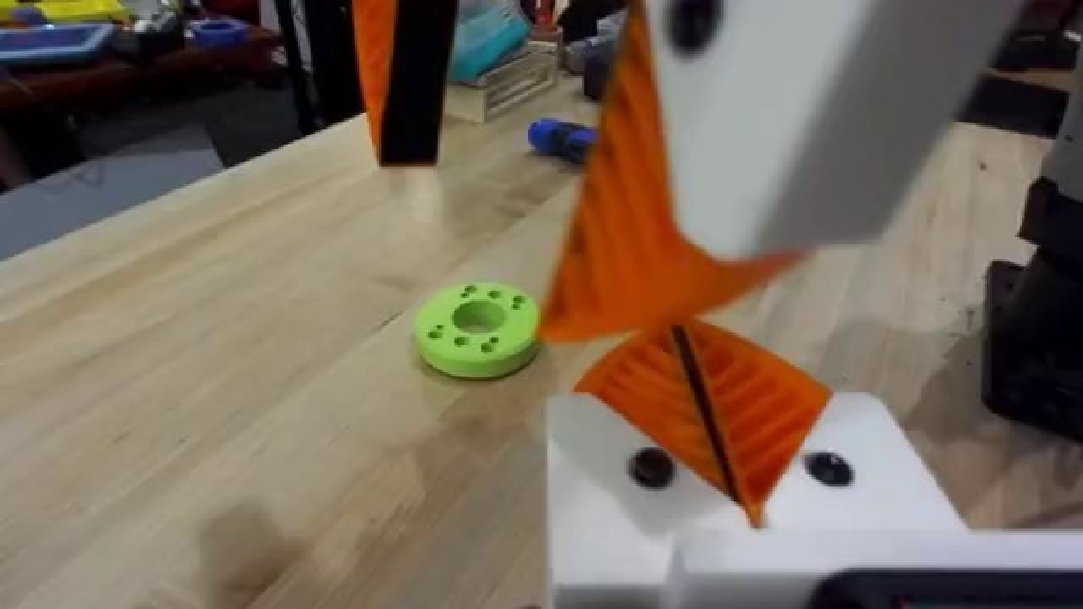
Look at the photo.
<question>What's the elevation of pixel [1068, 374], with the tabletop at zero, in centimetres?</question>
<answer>2.2 cm</answer>
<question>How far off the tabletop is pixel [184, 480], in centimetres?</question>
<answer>0.0 cm</answer>
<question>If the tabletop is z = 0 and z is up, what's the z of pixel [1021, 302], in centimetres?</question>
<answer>4.2 cm</answer>
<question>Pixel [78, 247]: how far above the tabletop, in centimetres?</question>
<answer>0.0 cm</answer>
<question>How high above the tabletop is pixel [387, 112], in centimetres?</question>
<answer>22.2 cm</answer>
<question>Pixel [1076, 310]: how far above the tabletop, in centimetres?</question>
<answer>5.9 cm</answer>
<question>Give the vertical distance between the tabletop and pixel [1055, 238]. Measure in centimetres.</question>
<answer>10.5 cm</answer>
